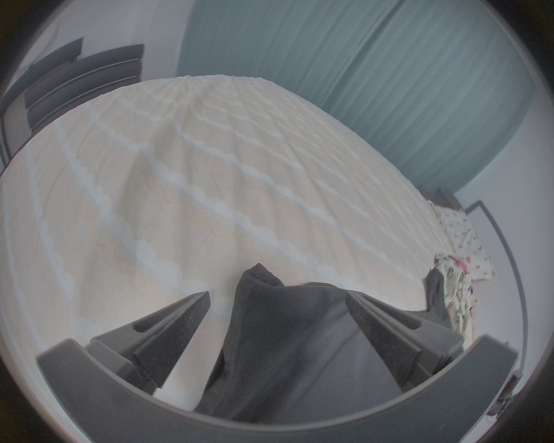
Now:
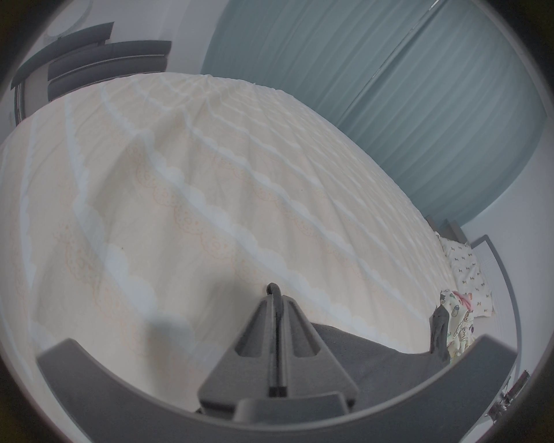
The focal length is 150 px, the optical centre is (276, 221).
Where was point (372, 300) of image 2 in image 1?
[357, 262]
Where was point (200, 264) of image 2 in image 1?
[210, 243]
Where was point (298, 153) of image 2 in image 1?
[280, 141]
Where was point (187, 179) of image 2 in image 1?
[188, 180]
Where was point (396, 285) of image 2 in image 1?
[381, 250]
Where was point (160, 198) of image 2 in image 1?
[170, 198]
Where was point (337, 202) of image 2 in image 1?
[319, 181]
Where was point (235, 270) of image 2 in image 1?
[237, 243]
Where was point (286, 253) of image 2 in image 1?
[275, 227]
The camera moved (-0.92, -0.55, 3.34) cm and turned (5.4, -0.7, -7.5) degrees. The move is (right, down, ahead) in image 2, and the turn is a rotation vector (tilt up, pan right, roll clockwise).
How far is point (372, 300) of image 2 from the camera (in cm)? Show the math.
Same point in image 1: (357, 262)
Lens distortion: too large to triangulate
Depth by eye ≈ 14.6 cm
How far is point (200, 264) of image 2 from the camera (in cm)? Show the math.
Same point in image 1: (210, 243)
Lens distortion: too large to triangulate
Depth by eye ≈ 9.1 cm
